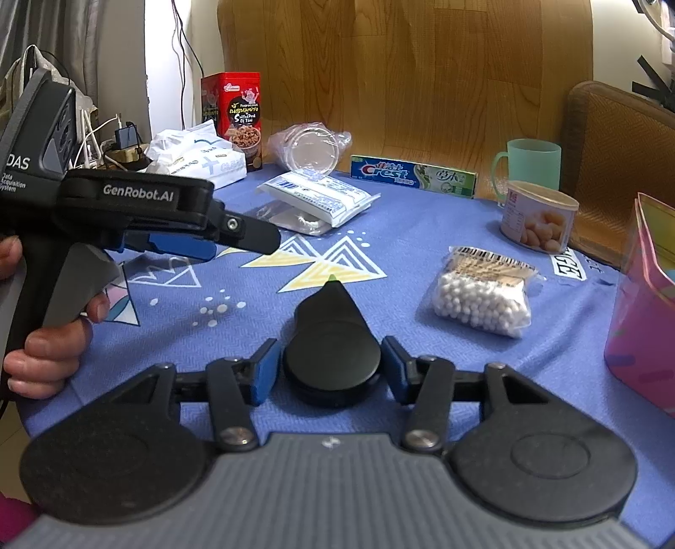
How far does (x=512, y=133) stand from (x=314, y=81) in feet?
1.213

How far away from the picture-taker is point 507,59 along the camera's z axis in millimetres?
333

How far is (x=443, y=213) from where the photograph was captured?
0.334m

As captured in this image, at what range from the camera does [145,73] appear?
1.805 ft

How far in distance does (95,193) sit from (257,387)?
0.335 ft

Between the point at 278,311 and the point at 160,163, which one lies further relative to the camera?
the point at 160,163

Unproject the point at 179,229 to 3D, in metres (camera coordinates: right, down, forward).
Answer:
(-0.064, -0.018, 0.122)

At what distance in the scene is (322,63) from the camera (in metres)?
0.496

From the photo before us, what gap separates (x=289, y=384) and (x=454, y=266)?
0.416 feet

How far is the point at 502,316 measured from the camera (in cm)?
15.4

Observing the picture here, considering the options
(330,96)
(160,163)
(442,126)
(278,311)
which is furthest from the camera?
(330,96)

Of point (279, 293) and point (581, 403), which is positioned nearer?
point (581, 403)

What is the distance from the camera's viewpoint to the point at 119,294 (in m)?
0.202

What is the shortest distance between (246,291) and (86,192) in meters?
0.126

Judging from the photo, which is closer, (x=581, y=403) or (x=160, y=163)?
(x=581, y=403)

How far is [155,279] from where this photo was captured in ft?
0.723

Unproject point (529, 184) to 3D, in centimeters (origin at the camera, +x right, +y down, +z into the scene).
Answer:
(22.2, -9.6, 28.9)

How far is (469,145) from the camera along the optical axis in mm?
440

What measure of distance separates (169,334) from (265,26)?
63.2cm

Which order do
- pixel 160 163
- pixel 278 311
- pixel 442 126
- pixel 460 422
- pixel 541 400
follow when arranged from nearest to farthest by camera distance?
pixel 541 400, pixel 460 422, pixel 278 311, pixel 160 163, pixel 442 126

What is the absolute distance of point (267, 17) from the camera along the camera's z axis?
479 millimetres

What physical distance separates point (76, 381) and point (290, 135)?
0.416 m

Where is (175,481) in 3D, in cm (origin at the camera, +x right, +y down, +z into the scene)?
(-2.7, 3.7, 4.1)
